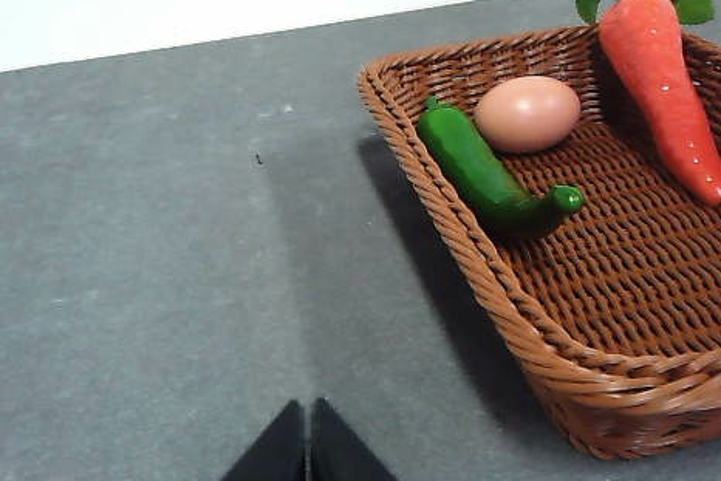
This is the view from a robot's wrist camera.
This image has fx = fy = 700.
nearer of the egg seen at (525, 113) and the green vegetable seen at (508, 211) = the green vegetable
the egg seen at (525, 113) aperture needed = 6 centimeters
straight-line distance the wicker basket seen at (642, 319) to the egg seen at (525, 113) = 16 centimeters
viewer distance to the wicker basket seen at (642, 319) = 30 centimeters
